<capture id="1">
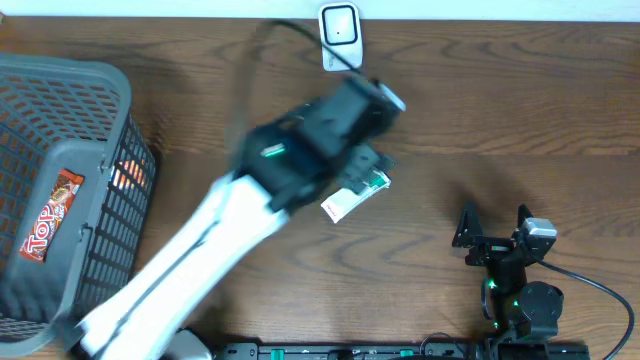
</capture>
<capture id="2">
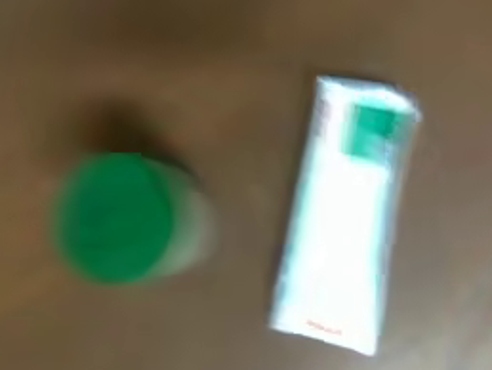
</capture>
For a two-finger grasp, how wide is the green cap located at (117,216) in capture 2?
roughly 5.8 cm
